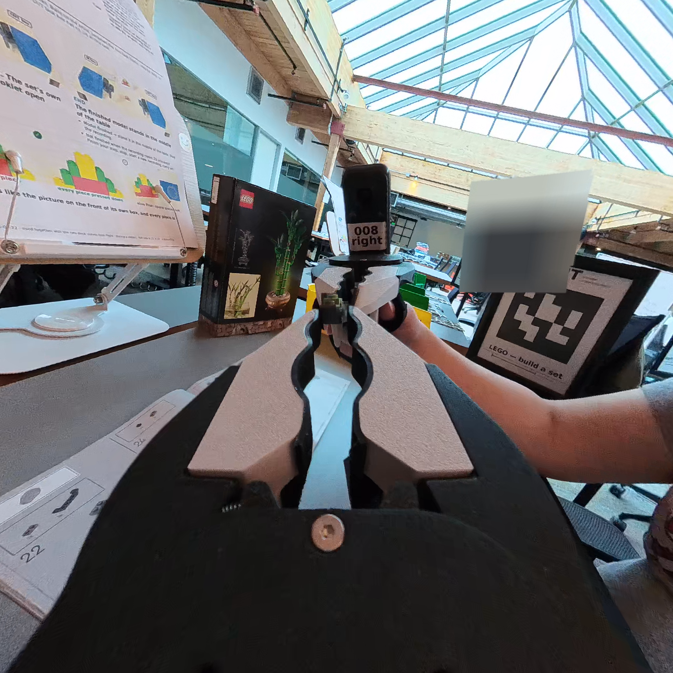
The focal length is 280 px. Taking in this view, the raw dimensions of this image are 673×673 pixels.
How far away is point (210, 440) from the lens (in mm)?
71

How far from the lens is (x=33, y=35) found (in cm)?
27.2

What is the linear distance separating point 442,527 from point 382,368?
0.05 m

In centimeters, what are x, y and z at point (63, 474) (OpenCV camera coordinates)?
(-21.5, 10.9, 22.3)

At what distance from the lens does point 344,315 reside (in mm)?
138

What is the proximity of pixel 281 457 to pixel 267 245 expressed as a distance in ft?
1.62

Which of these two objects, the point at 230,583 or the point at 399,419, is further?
the point at 399,419

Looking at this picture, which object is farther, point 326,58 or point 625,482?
point 326,58

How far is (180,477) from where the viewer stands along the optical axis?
0.207 feet

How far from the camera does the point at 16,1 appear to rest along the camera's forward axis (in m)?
0.26

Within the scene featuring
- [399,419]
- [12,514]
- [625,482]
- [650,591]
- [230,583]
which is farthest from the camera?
[625,482]

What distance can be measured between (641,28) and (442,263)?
4423 mm

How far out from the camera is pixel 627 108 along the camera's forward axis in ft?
16.15

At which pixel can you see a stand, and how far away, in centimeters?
[83,127], 31.4 centimeters

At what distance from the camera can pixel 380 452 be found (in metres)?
0.07

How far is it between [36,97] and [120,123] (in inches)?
3.23

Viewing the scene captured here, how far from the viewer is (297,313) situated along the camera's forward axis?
0.76 metres

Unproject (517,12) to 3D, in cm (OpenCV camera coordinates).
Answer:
(294.4, -526.4, 459.2)
